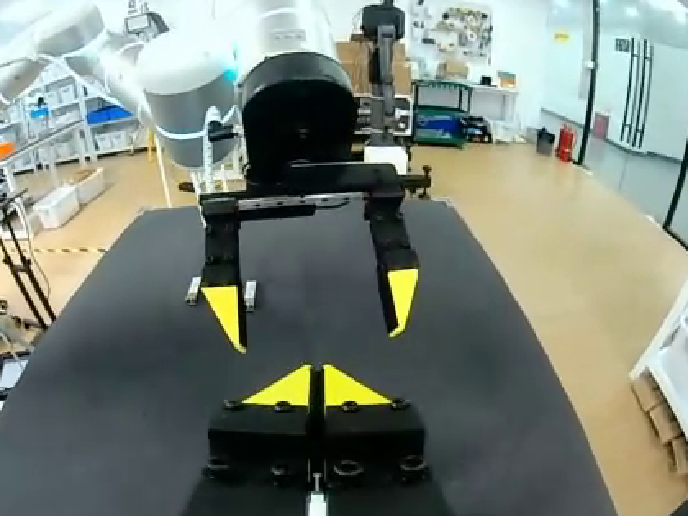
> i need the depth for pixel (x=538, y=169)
Pixel (x=538, y=169) sits about 317 cm away.
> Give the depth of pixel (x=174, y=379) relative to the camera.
Maybe 34 cm.
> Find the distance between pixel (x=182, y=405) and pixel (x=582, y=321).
173 cm
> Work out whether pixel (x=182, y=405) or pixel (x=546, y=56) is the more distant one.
That would be pixel (x=546, y=56).
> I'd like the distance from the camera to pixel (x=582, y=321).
Around 139 cm.
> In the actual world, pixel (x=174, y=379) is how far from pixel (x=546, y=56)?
roughly 525 cm
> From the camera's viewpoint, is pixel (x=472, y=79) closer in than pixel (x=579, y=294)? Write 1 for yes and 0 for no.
0
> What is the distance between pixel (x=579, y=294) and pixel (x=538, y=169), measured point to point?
I'd say 212 cm.
